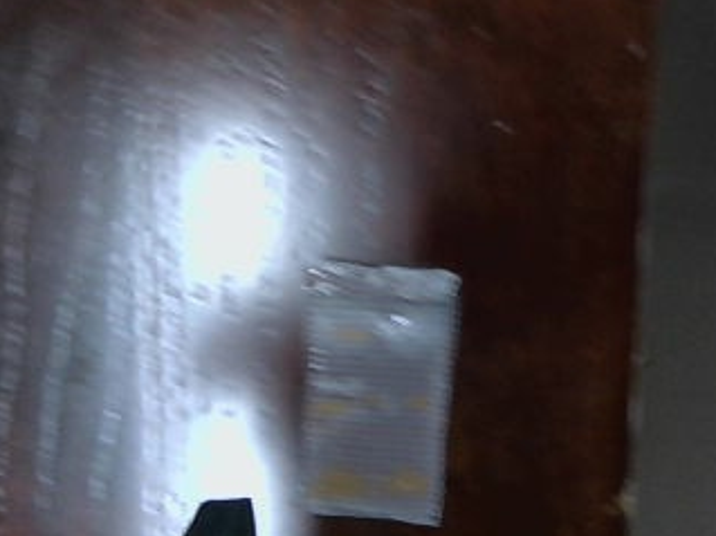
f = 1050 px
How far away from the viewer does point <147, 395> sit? Around 0.252 m.
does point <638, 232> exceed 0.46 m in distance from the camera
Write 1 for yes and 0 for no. 0
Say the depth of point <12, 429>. 0.259 m.
